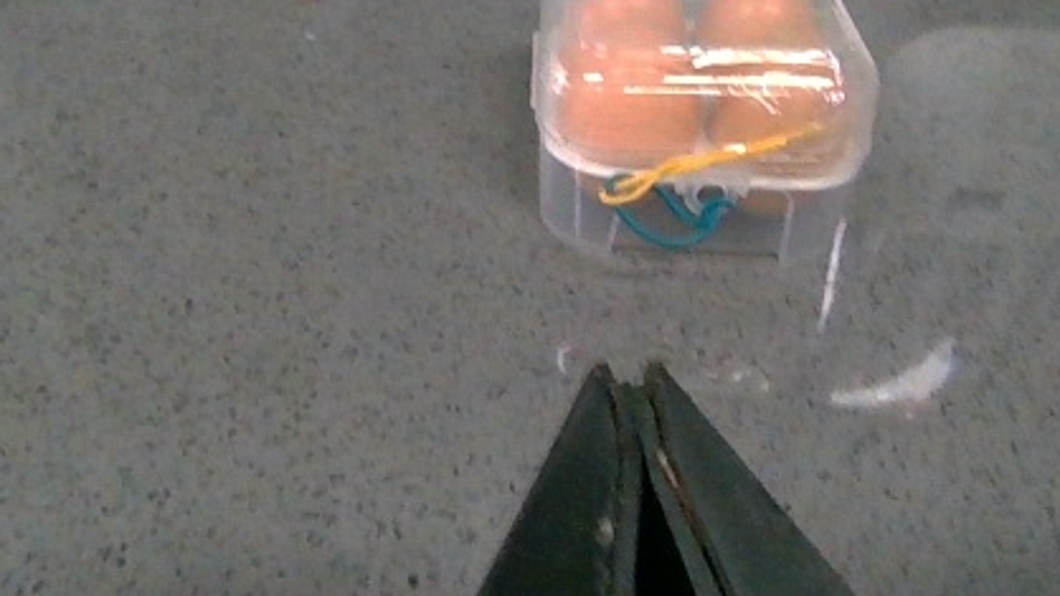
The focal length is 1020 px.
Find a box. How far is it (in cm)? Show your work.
Pixel: (708, 92)
Edge pixels: (530, 94), (875, 103)
Size in pixels = √((875 - 530)² + (103 - 94)²) = 345 px
Actual size ≈ 10.3 cm
Depth = focal length · actual size / size in pixels = 1020 · 10.3 / 345 = 30.5 cm
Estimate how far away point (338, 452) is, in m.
0.245
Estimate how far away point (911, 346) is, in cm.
28.4
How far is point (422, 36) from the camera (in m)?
0.423
